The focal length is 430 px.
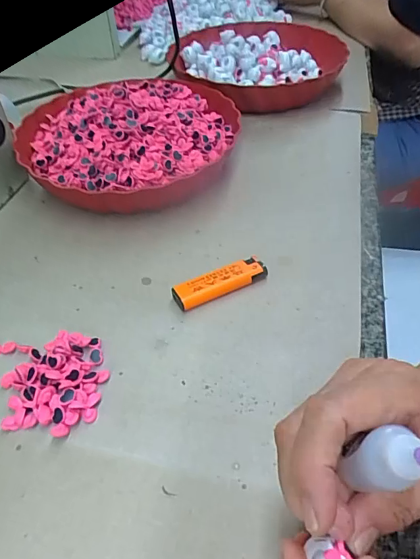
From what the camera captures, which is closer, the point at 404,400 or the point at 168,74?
the point at 404,400

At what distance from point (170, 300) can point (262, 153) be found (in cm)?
24.8

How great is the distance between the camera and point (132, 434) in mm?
279

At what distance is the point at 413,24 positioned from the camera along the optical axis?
76.9cm

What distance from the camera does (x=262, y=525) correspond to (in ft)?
0.778

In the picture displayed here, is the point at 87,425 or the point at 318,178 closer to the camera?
the point at 87,425

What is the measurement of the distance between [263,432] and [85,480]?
0.113 meters

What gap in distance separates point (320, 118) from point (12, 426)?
493 mm

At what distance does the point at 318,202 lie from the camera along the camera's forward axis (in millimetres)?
466

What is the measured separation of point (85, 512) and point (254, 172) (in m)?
0.374

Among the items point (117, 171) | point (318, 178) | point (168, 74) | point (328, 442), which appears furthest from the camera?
point (168, 74)

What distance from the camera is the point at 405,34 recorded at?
28.54 inches

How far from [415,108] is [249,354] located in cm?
79.3

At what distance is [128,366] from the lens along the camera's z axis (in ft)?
1.048

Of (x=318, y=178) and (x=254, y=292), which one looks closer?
(x=254, y=292)

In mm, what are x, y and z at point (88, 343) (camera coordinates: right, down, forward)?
(-92, 48, 327)

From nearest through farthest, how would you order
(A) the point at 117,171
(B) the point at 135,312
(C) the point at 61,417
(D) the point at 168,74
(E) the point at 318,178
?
(C) the point at 61,417 < (B) the point at 135,312 < (A) the point at 117,171 < (E) the point at 318,178 < (D) the point at 168,74

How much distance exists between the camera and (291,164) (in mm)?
504

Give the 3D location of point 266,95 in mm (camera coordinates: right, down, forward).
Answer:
(70, -228, 536)

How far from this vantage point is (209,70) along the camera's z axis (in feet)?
1.965

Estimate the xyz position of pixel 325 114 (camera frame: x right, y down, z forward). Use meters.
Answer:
(0.151, -0.216, 0.566)

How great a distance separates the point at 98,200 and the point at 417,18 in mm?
698

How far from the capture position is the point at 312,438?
169 millimetres
